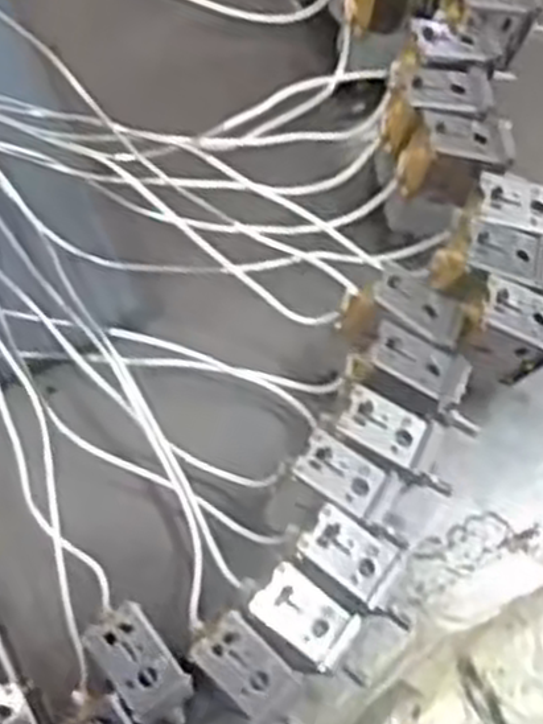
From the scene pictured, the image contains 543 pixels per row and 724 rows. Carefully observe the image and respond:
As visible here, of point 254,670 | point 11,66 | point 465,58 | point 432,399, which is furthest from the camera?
point 11,66

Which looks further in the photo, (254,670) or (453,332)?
(453,332)

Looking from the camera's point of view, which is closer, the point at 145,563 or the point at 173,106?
the point at 145,563

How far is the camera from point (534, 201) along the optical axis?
1.401ft

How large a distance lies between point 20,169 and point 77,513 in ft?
0.515

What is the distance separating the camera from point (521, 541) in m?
0.420

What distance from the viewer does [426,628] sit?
397mm

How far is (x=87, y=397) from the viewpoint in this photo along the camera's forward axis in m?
0.454

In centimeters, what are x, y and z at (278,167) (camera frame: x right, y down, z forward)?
(0.3, -9.3, 51.3)

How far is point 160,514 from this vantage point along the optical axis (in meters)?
0.428

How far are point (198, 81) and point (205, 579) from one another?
11.07 inches

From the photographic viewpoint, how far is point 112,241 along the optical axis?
1.558 feet

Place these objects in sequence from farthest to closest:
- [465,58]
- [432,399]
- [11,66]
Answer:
1. [11,66]
2. [465,58]
3. [432,399]

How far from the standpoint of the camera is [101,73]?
55.0 cm

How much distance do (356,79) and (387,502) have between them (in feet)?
0.746

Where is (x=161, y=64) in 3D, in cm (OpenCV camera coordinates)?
(-5.7, -15.2, 55.5)

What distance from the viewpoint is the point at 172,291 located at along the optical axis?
0.467 m

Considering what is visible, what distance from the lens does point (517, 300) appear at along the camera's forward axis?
15.96 inches

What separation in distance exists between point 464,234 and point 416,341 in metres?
0.050

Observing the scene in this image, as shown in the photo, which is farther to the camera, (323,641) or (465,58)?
(465,58)

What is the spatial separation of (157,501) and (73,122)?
15.8cm

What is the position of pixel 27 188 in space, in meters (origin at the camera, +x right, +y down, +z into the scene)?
(-0.109, -0.076, 0.467)

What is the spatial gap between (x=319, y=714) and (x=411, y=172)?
232mm
